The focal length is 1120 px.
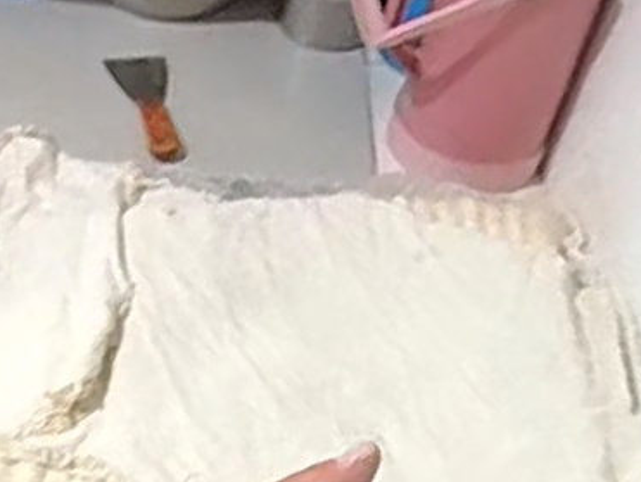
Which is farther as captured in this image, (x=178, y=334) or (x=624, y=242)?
(x=624, y=242)

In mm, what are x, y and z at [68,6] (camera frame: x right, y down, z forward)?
(-297, -277, 1317)

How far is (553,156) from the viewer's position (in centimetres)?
120.3

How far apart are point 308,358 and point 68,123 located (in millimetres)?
540

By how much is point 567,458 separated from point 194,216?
14.03 inches

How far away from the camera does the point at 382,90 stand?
1312 mm

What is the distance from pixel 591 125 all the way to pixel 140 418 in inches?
22.34

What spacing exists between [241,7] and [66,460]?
0.72 metres

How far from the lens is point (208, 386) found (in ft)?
2.77

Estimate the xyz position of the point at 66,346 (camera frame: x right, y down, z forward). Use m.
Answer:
(-0.194, 0.080, 0.839)

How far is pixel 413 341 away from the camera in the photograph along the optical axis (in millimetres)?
895

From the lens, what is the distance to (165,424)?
0.82 metres

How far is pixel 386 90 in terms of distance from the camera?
1312 millimetres

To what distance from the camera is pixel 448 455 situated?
2.696 feet

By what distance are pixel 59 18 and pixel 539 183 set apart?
579 millimetres

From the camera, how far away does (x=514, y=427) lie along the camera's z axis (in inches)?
33.27

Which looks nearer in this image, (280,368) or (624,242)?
(280,368)

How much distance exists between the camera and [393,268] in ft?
3.11

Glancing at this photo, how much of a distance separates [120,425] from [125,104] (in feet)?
1.86

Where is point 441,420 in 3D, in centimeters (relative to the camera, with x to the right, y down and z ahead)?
(8.9, 13.4, 84.6)
